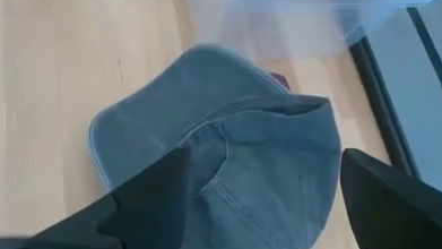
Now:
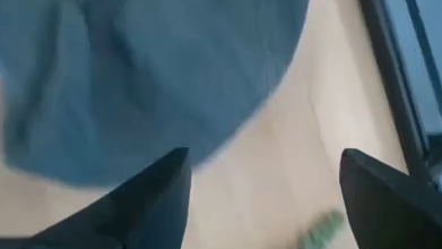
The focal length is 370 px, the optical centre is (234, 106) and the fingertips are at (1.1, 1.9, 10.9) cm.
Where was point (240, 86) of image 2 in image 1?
[285, 244]
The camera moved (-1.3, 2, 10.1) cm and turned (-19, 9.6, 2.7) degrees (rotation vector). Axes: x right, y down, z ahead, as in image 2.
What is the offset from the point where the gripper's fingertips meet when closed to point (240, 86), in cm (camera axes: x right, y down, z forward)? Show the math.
Match in image 1: (285, 244)
Lens distortion: small
With the camera's turn undone = (285, 244) rotated by (19, -9.6, -2.7) degrees = (224, 114)
Shift in y = 114 - 86 = 28 px
Pixels from centre = 114 - 106 = 8 px
Depth = (focal length * move down - pixels from centre * move ahead) / shift = (370 * 2 - 8 * 10.1) / 28 = (740 - 80.8) / 28 = 659.2 / 28 = 23.5 cm
Right of the camera = (x - centre x) * depth / focal length = (240 - 234) * 23.5 / 370 = 0.4 cm
Down from the camera = (y - centre y) * depth / focal length = (86 - 106) * 23.5 / 370 = -1.3 cm
Offset = (right, down, depth) - fingertips = (0.4, -1.3, 23.5) - (1.1, 1.9, 10.9) = (-0.7, -3.2, 12.6) cm
Would closing now pinch that exact spot? no
